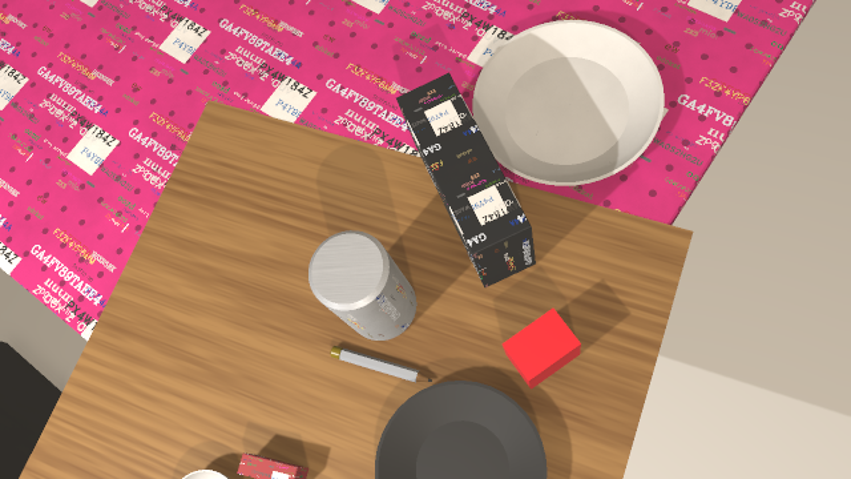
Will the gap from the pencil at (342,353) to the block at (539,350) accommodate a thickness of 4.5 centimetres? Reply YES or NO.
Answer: YES.
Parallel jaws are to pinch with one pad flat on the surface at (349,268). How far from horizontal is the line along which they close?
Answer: 90 deg.
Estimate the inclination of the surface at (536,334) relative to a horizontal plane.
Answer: 0 deg.
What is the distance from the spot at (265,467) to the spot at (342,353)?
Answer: 11.7 centimetres.
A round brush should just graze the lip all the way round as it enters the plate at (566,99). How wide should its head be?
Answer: 17.3 centimetres.
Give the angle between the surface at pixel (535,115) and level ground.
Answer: 0 deg.
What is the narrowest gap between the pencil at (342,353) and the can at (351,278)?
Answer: 1.5 centimetres.
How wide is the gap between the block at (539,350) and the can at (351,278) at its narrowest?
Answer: 9.0 centimetres.
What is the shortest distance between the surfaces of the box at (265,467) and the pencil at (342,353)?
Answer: 9.8 centimetres.
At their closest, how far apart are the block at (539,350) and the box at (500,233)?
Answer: 5.4 centimetres.
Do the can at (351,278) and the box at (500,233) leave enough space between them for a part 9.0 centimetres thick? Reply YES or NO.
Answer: NO.
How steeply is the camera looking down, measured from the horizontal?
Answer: 68 deg.
